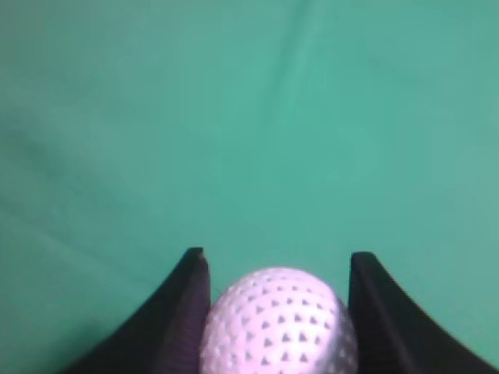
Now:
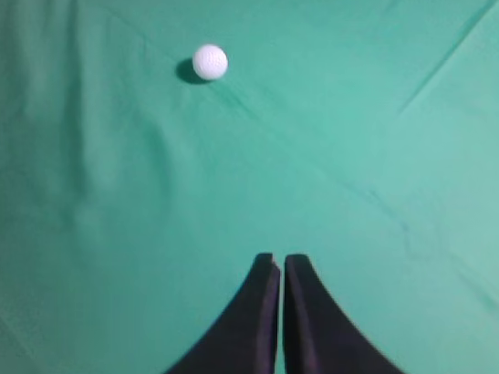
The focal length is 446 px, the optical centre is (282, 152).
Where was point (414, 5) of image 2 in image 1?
[342, 26]
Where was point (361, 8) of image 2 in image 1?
[259, 51]
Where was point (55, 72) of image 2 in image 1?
out of view
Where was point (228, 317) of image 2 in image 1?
on the gripper
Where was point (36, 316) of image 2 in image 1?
out of view
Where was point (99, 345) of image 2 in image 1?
out of view
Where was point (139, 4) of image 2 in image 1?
out of view
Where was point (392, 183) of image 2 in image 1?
out of view
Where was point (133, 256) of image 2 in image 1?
out of view
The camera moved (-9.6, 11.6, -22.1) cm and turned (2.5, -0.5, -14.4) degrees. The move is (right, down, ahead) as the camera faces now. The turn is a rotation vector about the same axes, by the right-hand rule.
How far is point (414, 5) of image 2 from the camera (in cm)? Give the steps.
In image 1: (342, 26)
Lens distortion: small
With the camera's turn undone = (342, 26) rotated by (-2.5, 0.5, 14.4) degrees = (372, 65)
Disparity in y = 65 - 5 = 60 px
Pixels from centre = 65 - 152 = -87 px
Depth = (focal length * move down - pixels from centre * move ahead) / disparity = (446 * 11.6 - (-87) * (-22.1)) / 60 = (5173.6 - 1922.7) / 60 = 3250.9 / 60 = 54.2 cm
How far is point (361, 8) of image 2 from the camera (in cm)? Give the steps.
In image 1: (259, 51)
Lens distortion: small
With the camera's turn undone = (259, 51) rotated by (-2.5, 0.5, 14.4) degrees = (286, 69)
Disparity in x = 286 - 361 = -75 px
Pixels from centre = 286 - 282 = 4 px
Depth = (focal length * move right - pixels from centre * move ahead) / disparity = (446 * (-9.6) - 4 * (-22.1)) / (-75) = (-4281.6 - (-88.4)) / (-75) = -4193.2 / (-75) = 55.9 cm
